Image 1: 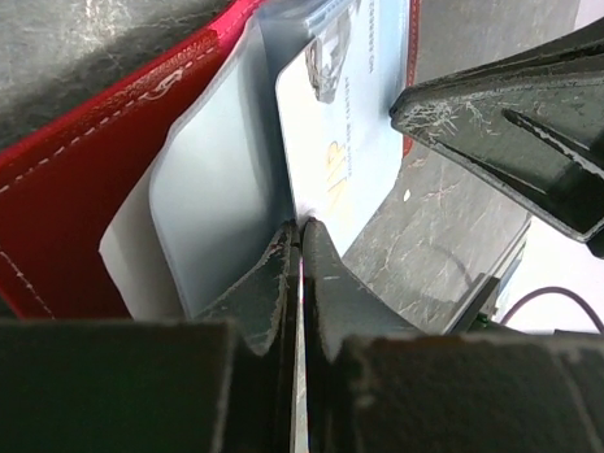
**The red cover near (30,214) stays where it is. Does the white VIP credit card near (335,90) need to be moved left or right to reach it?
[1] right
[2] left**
[2]

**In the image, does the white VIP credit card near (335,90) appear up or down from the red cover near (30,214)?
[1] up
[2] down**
[1]

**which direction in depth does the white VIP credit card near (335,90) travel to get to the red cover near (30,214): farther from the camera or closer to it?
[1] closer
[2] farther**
[1]

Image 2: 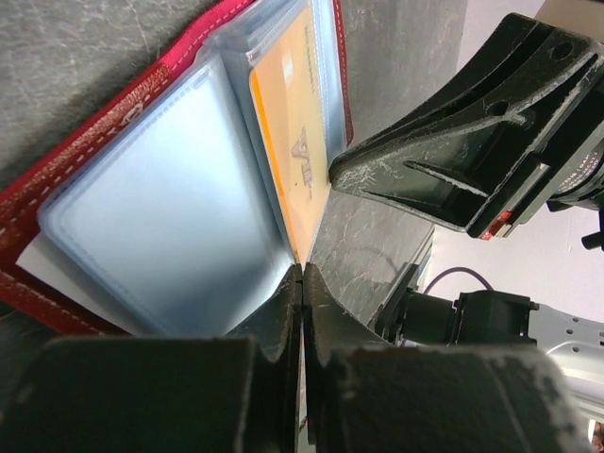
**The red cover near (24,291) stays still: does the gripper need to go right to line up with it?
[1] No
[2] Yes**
[1]

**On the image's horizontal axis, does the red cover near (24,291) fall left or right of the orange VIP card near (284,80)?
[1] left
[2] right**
[1]

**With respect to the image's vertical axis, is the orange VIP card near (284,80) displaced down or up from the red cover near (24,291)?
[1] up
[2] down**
[1]

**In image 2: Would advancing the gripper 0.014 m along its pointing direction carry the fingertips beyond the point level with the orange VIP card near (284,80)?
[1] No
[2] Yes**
[1]

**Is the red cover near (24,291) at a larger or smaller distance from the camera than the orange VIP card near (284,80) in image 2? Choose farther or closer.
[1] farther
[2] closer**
[2]

